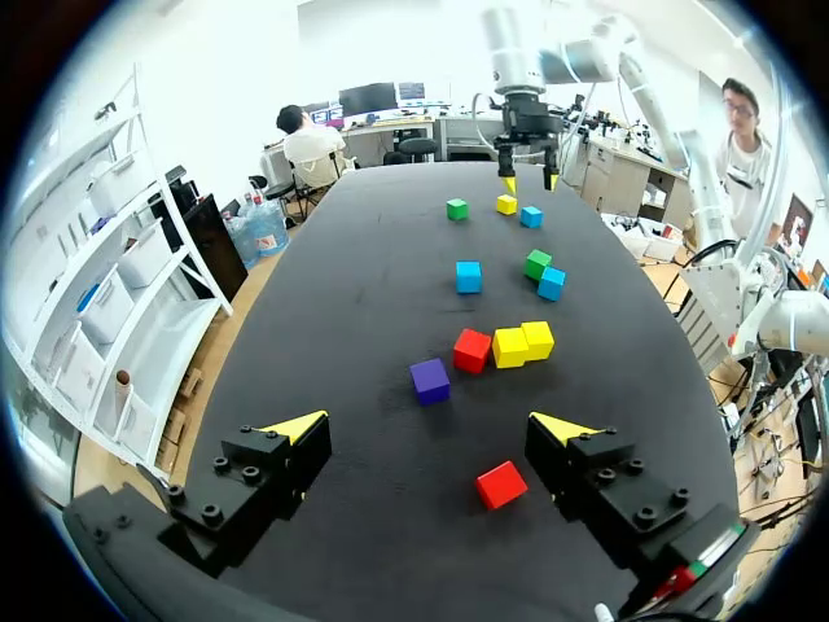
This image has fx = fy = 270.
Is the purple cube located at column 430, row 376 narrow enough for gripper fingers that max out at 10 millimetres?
no
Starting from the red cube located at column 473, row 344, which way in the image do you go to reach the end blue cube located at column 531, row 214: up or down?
up
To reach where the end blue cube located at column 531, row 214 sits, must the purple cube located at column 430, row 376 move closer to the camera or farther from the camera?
farther
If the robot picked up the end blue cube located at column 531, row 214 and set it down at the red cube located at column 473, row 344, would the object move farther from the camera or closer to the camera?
closer
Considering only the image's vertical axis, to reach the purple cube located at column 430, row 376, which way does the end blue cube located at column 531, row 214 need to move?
down
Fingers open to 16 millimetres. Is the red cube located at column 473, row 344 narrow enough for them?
no
